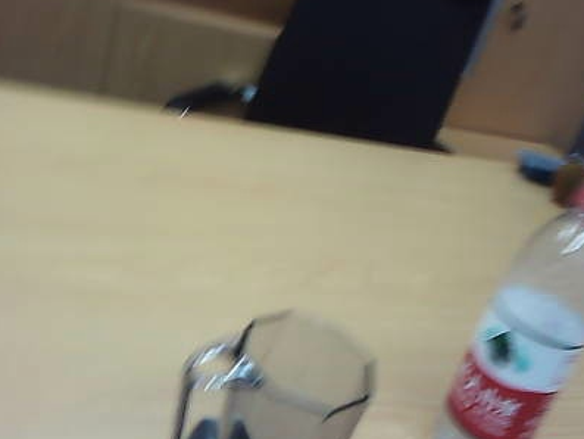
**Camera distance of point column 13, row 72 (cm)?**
149.8 centimetres.

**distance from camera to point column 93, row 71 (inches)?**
61.4 inches.

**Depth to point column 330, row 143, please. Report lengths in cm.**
110.3 centimetres.

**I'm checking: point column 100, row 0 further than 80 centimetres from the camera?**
Yes.

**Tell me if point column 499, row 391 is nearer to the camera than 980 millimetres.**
Yes.

